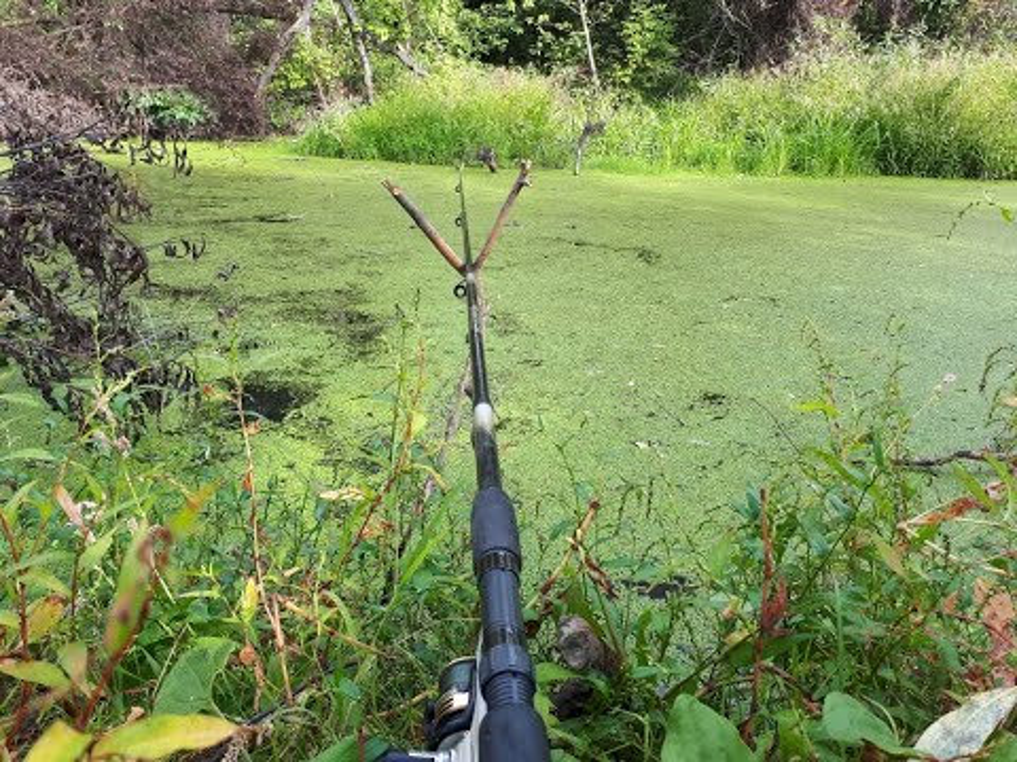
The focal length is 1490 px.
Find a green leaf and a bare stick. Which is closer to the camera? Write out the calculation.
Green leaf: at (130, 593), depth ≈ 109.0 cm
Bare stick: at (505, 212), depth ≈ 177.3 cm
Comparison: 109.0 < 177.3
Closer: green leaf
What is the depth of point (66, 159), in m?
2.138
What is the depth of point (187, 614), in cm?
162.6
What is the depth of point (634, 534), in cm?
196.2
